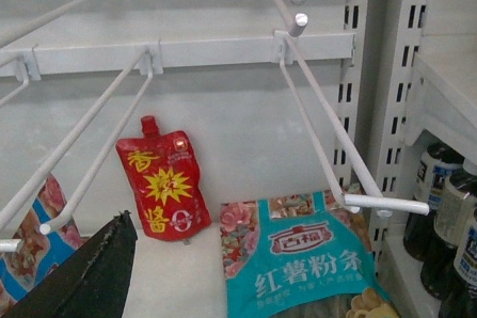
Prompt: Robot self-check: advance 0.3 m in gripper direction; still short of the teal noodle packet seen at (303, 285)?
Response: No

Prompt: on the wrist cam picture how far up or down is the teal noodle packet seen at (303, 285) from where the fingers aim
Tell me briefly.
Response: Shift 0.298 m down to line up.

